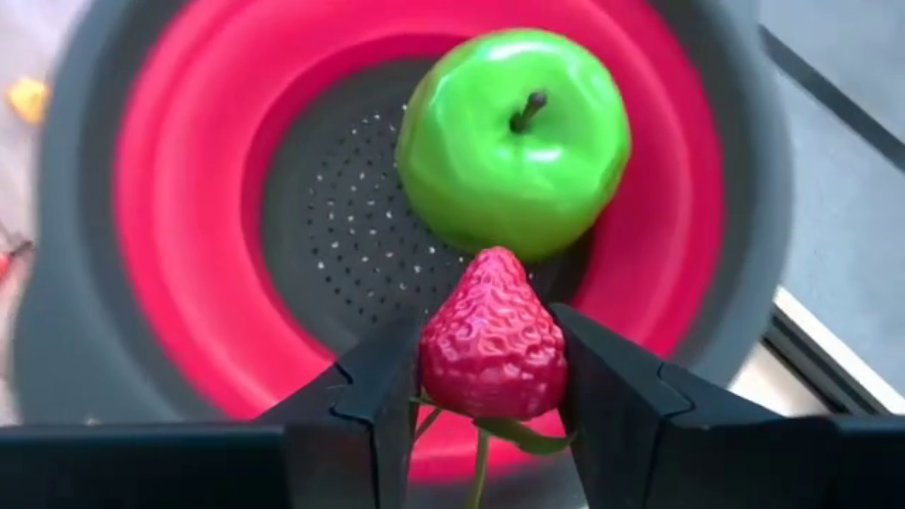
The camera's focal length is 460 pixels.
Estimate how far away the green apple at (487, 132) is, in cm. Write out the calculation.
Actual size ≈ 6.8 cm
Edges: (409, 104), (618, 180)
Size in pixels = sqrt((618 - 409)^2 + (180 - 104)^2) = 222 px
Distance from the camera = focal length * actual size / size in pixels = 460 * 6.8 / 222 = 14.1 cm
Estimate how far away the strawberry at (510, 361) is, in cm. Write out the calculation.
Actual size ≈ 2.9 cm
Edges: (431, 404), (562, 334)
Size in pixels = sqrt((562 - 431)^2 + (404 - 334)^2) = 149 px
Distance from the camera = focal length * actual size / size in pixels = 460 * 2.9 / 149 = 9.0 cm
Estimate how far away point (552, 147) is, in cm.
13.2
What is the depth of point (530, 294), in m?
0.097
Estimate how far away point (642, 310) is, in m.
0.142
